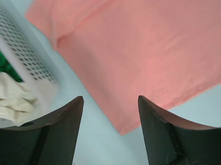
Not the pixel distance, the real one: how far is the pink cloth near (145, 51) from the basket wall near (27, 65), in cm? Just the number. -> 22
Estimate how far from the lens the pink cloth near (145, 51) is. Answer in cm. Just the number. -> 26
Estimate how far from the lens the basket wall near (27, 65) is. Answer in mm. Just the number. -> 242
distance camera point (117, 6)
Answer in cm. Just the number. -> 25
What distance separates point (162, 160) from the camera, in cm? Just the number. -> 8
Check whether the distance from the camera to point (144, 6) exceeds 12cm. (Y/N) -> Y
